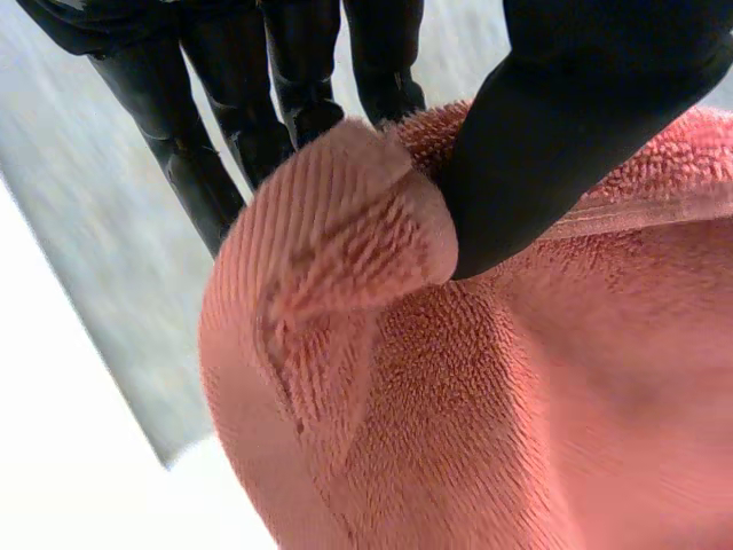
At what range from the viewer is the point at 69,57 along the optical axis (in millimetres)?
591

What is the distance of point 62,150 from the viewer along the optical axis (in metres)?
0.607

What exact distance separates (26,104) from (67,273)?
0.746 feet

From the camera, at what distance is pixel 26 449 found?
60.6 cm

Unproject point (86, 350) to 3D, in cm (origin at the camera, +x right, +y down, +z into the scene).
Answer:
(-40.6, 10.3, 64.4)

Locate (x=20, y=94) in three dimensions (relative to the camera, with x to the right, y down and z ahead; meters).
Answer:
(-0.456, -0.242, 0.585)

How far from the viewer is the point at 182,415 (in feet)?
2.297

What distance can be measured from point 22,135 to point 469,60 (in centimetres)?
65.7

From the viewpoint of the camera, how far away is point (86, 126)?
609 mm

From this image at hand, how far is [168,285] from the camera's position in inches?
26.12

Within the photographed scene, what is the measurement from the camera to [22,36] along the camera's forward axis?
1.879 feet

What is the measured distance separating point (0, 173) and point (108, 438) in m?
0.395

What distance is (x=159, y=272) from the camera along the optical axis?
2.158ft

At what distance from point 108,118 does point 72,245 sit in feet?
0.604

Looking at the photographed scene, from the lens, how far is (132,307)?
65.8cm

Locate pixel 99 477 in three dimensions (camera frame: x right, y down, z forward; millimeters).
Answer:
(-392, 290, 650)

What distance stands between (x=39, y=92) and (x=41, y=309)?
0.290 metres

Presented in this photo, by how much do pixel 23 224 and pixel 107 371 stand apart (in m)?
0.235

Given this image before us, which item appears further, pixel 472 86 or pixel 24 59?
pixel 472 86
